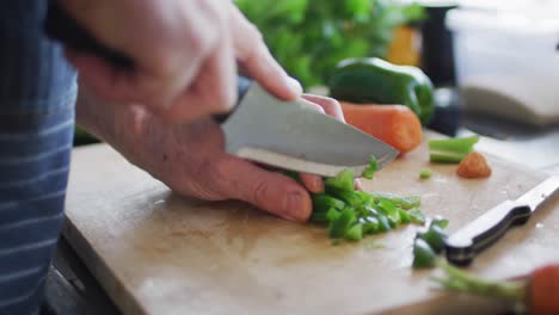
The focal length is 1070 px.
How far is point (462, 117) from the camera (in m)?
1.102
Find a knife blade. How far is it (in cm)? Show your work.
Pixel: (299, 137)
Edge pixels: (226, 119), (392, 160)
Apparent size = √((392 − 226)² + (160 − 119)²) = 171 px
Real size ≈ 11.6 cm
Distance from the camera = focal length × real size ÷ apparent size = 1070 × 11.6 ÷ 171 = 72.6 cm
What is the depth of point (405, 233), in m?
0.730
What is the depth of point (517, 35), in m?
1.272
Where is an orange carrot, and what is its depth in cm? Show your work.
Pixel: (386, 123)
Edge pixels: (341, 104), (421, 136)
Apparent size = √((421 − 341)² + (136 − 104)²) = 86 px
Real size ≈ 7.1 cm
Distance from the camera = focal length × real size ÷ apparent size = 1070 × 7.1 ÷ 86 = 88.3 cm
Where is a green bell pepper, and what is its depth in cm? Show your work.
Pixel: (384, 85)
Edge pixels: (332, 74), (432, 96)
Apparent size = √((432 − 332)² + (96 − 74)²) = 102 px
Real size ≈ 9.4 cm
Distance from the camera = focal length × real size ÷ apparent size = 1070 × 9.4 ÷ 102 = 98.6 cm
